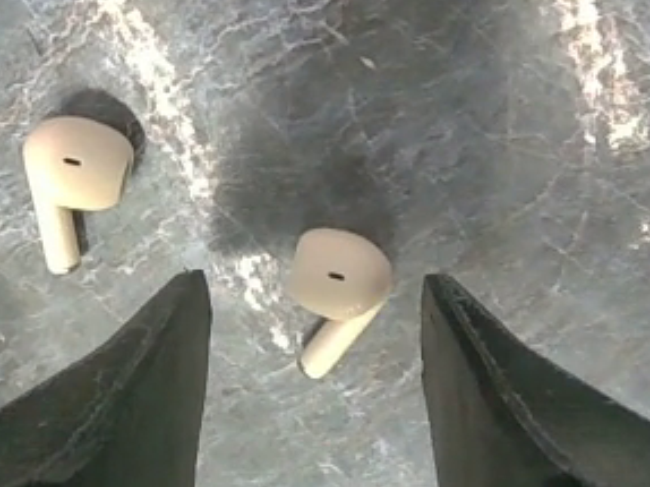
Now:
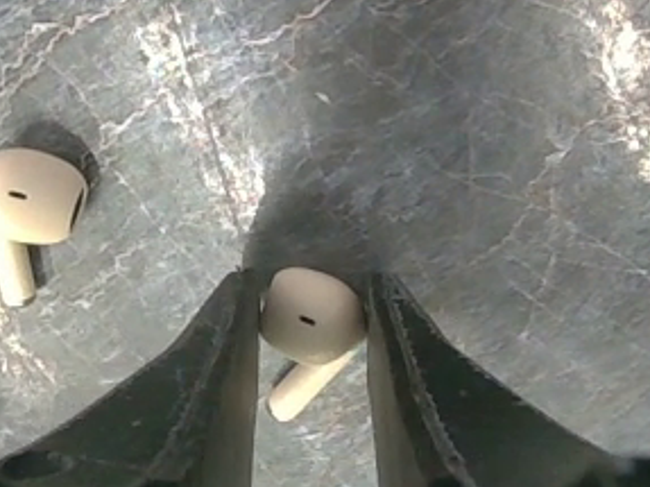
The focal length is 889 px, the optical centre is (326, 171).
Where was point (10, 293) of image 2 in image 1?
[55, 260]
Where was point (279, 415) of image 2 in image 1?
[312, 373]
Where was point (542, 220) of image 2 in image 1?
[575, 178]
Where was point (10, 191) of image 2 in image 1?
[64, 157]
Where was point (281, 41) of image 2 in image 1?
[329, 9]
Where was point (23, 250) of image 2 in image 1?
[69, 217]
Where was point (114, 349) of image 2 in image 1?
hidden
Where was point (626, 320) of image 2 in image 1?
out of view
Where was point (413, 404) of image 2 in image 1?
on the gripper
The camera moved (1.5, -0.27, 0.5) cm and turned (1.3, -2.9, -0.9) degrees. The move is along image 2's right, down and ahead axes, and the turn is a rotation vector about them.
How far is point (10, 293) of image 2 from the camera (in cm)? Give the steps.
Same point in image 1: (55, 260)
Lens distortion: small
With the camera's turn undone = (55, 260) rotated by (-1.3, 2.9, 0.9) degrees = (101, 275)
Parallax in x = 101 − 10 = 91 px
Pixels from centre = 101 − 326 = -225 px
Depth = (focal length × move right − pixels from centre × move ahead) ÷ parallax = (889 × 1.5 − (-225) × 0.5) ÷ 91 = (1333.5 − (-112.5)) ÷ 91 = 1446 ÷ 91 = 15.9 cm
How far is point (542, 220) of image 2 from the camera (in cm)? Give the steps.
Same point in image 1: (575, 178)
Lens distortion: small
With the camera's turn undone = (575, 178) rotated by (-1.3, 2.9, 0.9) degrees = (624, 203)
Parallax in x = 624 − 542 = 82 px
Pixels from centre = 624 − 326 = 298 px
Depth = (focal length × move right − pixels from centre × move ahead) ÷ parallax = (889 × 1.5 − 298 × 0.5) ÷ 82 = (1333.5 − 149) ÷ 82 = 1184.5 ÷ 82 = 14.4 cm
